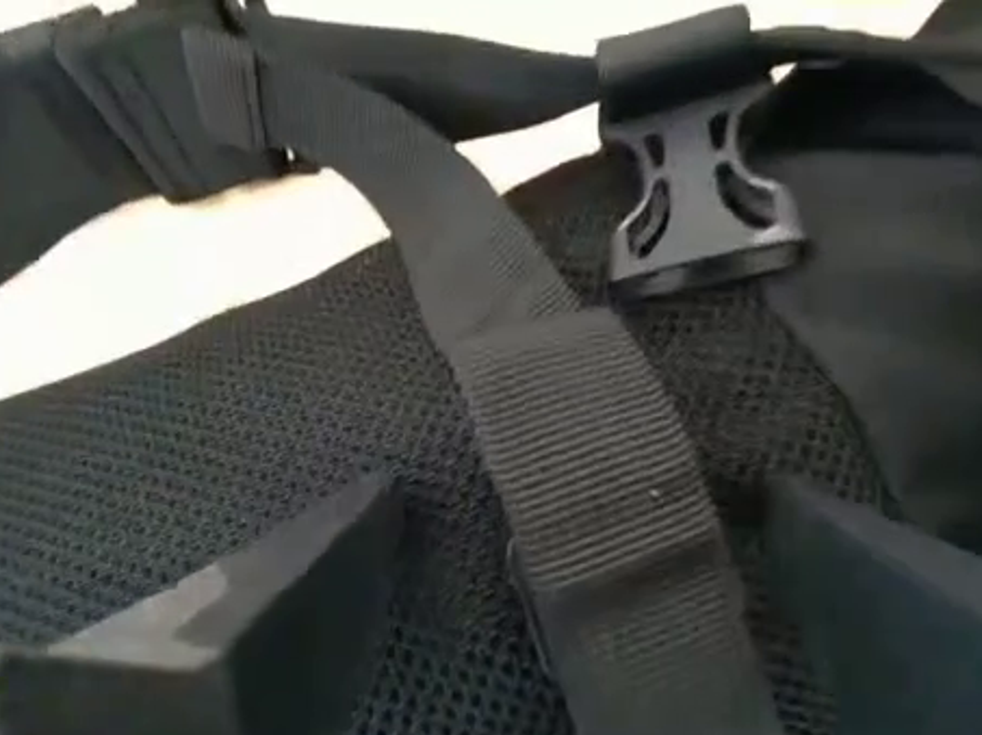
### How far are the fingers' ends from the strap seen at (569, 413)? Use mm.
20 mm.

